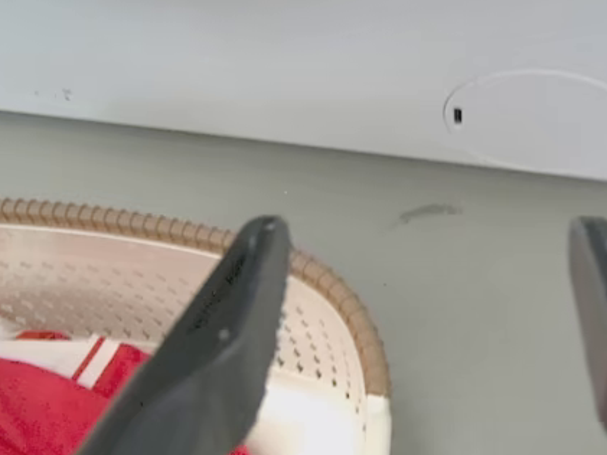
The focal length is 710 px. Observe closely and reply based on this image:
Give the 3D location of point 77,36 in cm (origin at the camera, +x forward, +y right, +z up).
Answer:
(44.3, -13.3, 11.4)

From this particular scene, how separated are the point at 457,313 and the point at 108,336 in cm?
21.1

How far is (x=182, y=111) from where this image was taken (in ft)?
1.634

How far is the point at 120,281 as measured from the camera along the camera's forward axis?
398 millimetres

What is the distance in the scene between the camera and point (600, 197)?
0.457 meters

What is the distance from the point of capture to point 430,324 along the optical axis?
44.9cm

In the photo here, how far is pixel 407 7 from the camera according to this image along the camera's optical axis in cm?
34.0

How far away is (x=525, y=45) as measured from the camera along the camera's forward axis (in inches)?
13.41

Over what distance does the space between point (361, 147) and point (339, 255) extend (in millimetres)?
74

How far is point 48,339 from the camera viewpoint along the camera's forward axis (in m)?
0.430

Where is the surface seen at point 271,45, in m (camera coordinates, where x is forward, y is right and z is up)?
(0.398, -0.017, 0.101)

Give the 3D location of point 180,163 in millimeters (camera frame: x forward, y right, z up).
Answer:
(546, -89, 48)

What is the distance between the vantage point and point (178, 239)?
1.131 ft

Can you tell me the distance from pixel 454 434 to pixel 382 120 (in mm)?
193

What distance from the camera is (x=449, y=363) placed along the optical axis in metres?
0.437
